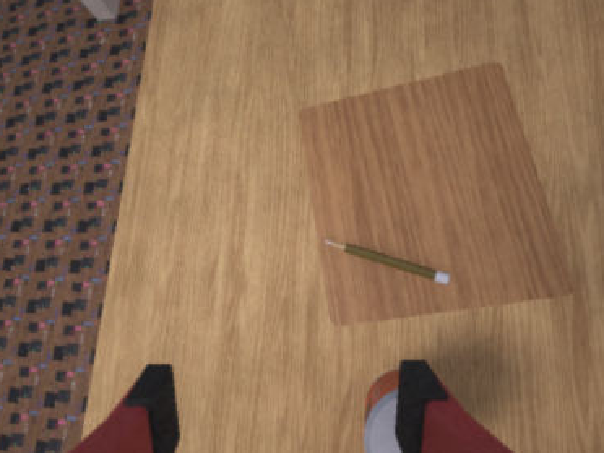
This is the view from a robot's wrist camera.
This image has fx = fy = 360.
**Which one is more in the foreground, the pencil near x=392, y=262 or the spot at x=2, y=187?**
the pencil near x=392, y=262

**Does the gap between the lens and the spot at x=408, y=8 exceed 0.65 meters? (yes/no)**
no

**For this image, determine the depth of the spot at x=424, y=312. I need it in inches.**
about 14.1 inches

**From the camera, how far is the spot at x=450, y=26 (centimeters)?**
about 43.6 centimeters

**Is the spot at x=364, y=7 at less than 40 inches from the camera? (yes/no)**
yes

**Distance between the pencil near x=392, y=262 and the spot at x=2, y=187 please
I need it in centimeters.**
about 194.6 centimeters

